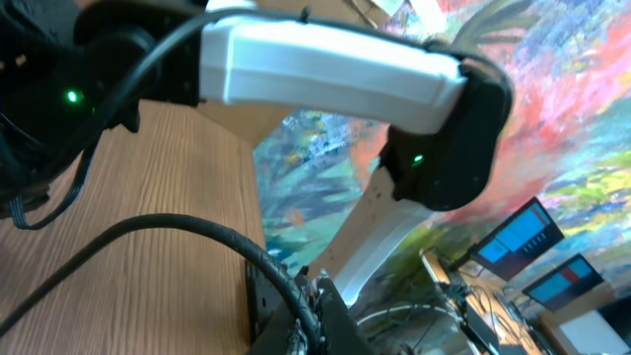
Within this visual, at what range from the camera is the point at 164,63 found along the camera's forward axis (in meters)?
0.187

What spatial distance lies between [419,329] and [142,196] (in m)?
1.220

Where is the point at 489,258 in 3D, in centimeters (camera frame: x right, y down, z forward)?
(78.7, 36.7, 144.9)

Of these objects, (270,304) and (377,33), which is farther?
(270,304)

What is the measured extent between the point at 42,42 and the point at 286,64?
0.454ft

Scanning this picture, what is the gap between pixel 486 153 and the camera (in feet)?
0.832

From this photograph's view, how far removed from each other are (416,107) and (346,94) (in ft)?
0.180

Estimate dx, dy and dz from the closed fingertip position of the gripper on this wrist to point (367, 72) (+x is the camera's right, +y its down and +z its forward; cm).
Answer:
(3.5, -10.5, 12.2)

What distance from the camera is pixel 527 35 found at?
0.888 m

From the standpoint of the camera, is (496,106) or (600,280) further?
(600,280)

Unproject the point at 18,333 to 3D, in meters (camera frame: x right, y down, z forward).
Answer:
(-0.284, 0.148, 0.303)

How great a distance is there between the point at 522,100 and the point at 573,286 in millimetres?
1288

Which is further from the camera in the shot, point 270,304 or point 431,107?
point 270,304

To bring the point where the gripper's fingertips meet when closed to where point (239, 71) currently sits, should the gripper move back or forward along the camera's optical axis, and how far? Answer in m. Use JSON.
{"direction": "forward", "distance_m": 0.107}

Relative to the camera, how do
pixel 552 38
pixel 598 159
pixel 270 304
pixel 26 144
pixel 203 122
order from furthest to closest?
pixel 598 159 → pixel 552 38 → pixel 203 122 → pixel 270 304 → pixel 26 144

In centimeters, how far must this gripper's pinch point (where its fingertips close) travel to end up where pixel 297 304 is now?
2.3

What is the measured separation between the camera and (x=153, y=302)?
41.6cm

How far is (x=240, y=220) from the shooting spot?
2.148 feet

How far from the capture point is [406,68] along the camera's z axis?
21.9 cm

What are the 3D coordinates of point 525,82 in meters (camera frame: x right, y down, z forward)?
(0.660, -0.304, 1.005)

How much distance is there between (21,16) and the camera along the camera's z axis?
174mm

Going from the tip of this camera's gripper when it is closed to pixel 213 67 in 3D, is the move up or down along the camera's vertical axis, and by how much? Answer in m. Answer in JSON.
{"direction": "up", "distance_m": 0.101}

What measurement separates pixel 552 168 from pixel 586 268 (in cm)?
68.9

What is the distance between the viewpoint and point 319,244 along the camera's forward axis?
4.401 ft

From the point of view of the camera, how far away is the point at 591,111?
1178 mm

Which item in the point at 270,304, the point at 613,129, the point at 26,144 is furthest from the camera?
the point at 613,129
